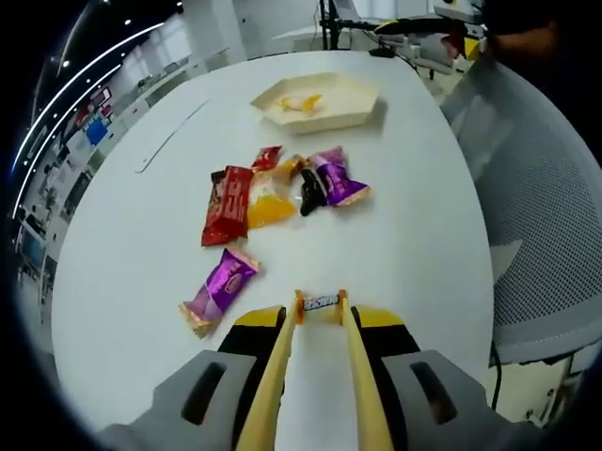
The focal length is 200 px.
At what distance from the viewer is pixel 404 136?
0.238 meters

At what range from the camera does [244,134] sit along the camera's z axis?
0.909 ft

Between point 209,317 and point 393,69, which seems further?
point 393,69

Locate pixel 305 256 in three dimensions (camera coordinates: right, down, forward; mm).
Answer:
(-9, 28, 168)

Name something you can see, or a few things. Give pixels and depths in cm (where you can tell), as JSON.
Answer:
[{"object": "red packet", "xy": [227, 204], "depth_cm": 17.6}, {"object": "purple packet", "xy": [218, 287], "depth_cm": 14.3}, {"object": "cream hexagonal tray", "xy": [353, 113], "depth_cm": 22.0}, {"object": "white table", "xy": [141, 254]}, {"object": "grey mesh chair", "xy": [546, 207]}, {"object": "small white-and-black wrapped candy", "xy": [320, 302], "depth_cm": 13.5}]

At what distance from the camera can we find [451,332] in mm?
118

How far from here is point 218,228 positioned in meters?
0.170

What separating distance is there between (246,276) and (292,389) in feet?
0.332

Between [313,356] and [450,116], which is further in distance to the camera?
[450,116]

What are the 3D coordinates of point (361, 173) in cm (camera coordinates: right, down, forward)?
(4.9, -5.4, 20.9)

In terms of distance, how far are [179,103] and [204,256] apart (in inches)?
26.44

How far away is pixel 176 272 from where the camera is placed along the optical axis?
0.558 ft

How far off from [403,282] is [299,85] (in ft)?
1.265

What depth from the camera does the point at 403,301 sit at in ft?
0.456

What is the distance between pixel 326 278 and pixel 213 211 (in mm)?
129

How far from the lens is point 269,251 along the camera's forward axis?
17.3 centimetres

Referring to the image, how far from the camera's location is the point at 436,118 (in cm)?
26.2
